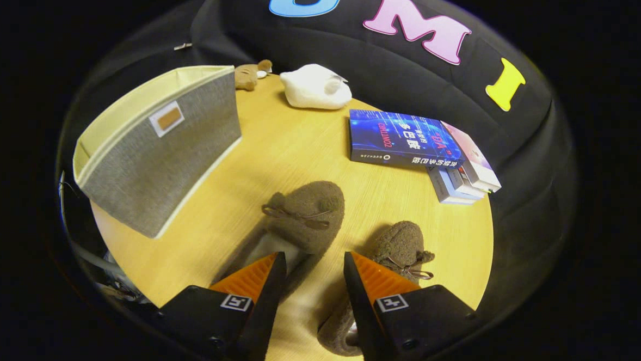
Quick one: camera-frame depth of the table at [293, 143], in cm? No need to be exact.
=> 35 centimetres.
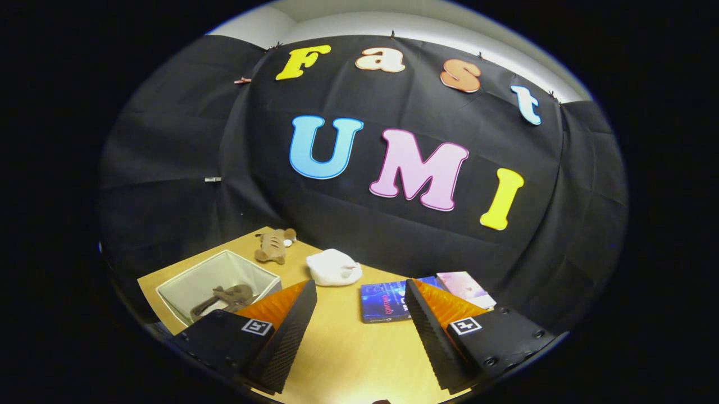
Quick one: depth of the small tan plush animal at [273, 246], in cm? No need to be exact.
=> 65 centimetres.
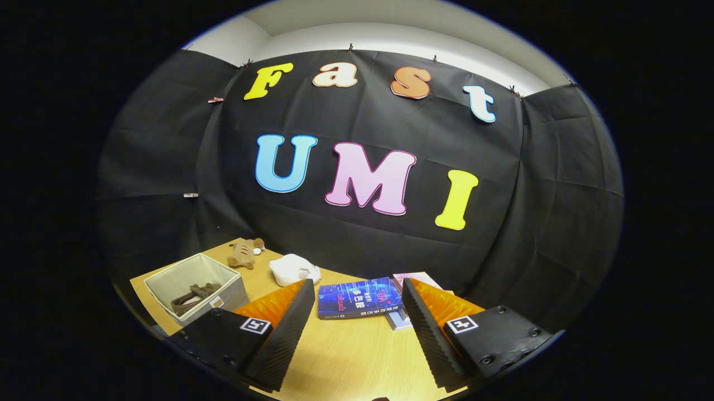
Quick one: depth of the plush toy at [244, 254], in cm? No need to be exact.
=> 66 centimetres.
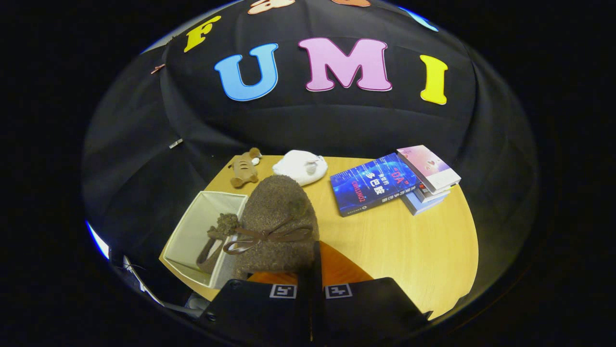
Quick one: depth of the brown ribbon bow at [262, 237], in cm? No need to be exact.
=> 12 centimetres.
